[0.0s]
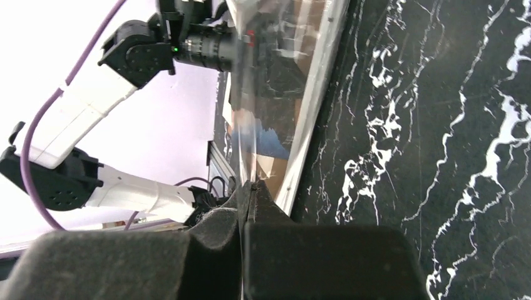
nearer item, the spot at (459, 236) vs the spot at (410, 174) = The spot at (459, 236).
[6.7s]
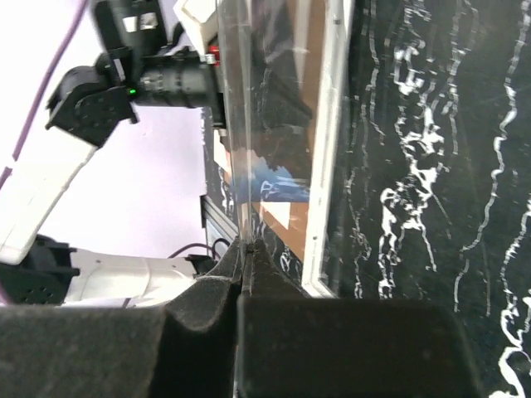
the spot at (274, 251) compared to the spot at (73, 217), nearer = The spot at (274, 251).
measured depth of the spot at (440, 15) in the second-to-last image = 23.4 cm.
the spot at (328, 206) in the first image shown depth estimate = 38.5 cm.
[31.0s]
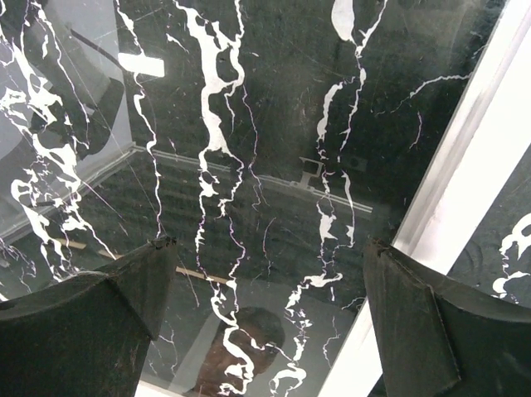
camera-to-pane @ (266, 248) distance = 20.3 cm.
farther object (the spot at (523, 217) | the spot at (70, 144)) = The spot at (70, 144).
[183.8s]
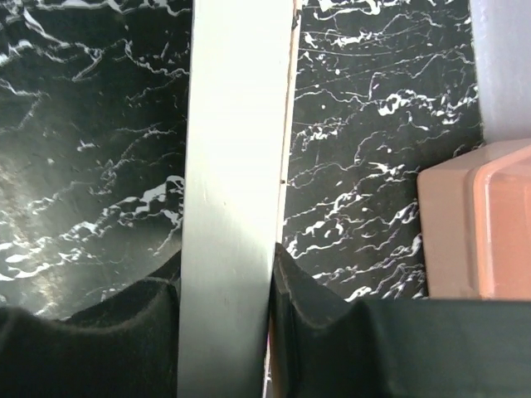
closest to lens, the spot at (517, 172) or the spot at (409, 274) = The spot at (517, 172).
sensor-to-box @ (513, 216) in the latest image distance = 42.0 cm.
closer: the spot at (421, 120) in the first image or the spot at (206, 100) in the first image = The spot at (421, 120) in the first image.
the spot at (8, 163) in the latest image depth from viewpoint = 32.1 cm.
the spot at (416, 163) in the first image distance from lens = 26.3 cm.
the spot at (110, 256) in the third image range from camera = 24.9 cm.
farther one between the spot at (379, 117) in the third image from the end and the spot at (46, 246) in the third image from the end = The spot at (46, 246) in the third image from the end.
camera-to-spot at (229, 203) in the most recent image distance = 10.6 cm.
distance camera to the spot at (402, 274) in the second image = 36.9 cm.
